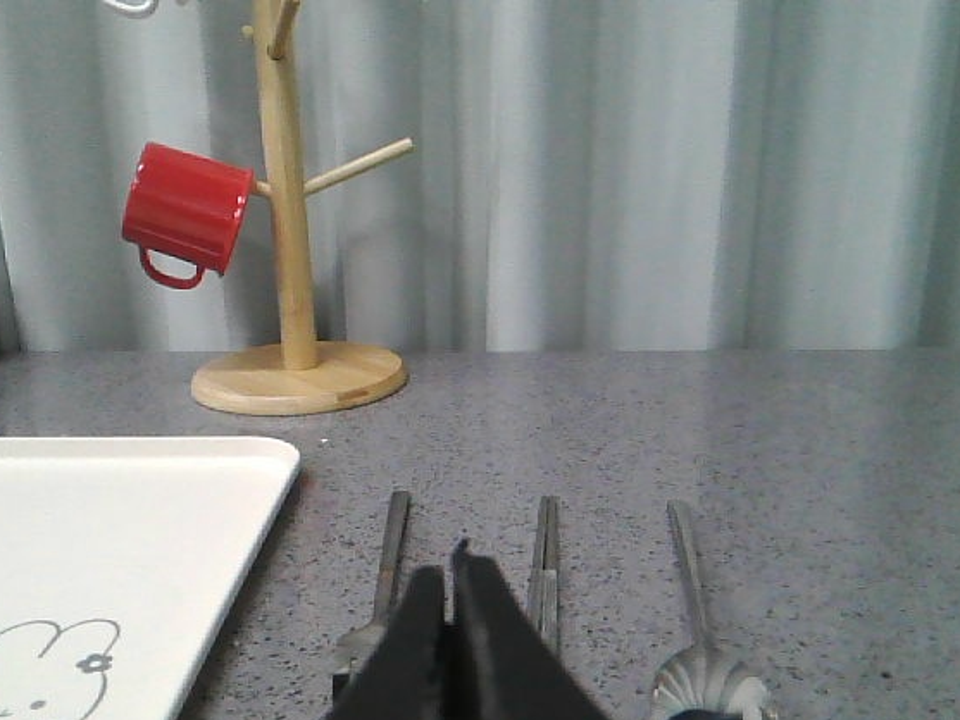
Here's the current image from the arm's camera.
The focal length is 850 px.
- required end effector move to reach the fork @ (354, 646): Left by 3.4 cm / down by 11.7 cm / forward by 15.0 cm
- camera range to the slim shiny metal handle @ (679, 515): 39.4 cm
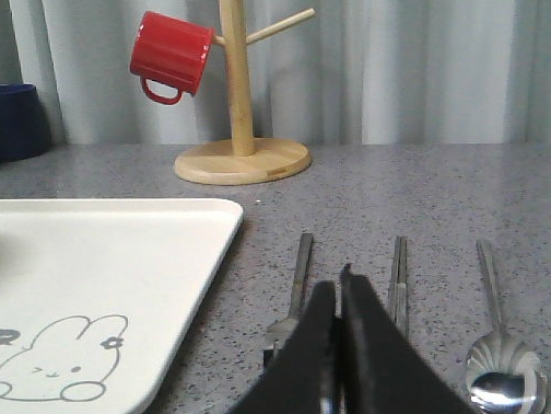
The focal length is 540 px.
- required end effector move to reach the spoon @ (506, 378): Right by 7.8 cm / down by 10.8 cm / forward by 10.6 cm
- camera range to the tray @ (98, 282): 35.8 cm
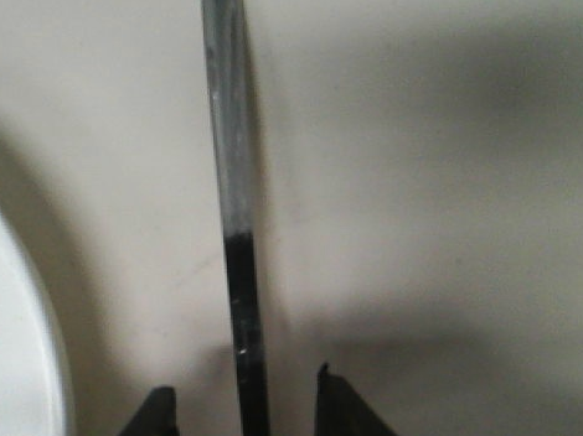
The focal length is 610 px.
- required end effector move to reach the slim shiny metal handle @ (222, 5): Left by 0.7 cm / up by 7.6 cm / forward by 5.4 cm
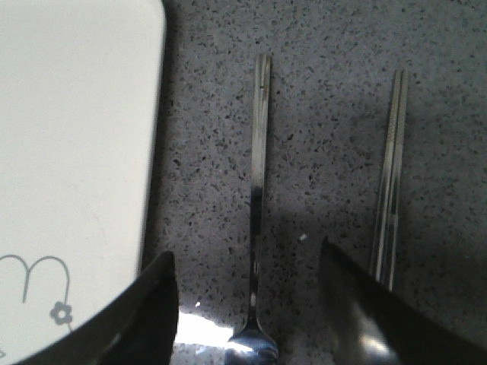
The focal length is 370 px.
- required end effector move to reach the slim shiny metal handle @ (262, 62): Right by 0.8 cm / up by 5.6 cm / forward by 11.6 cm
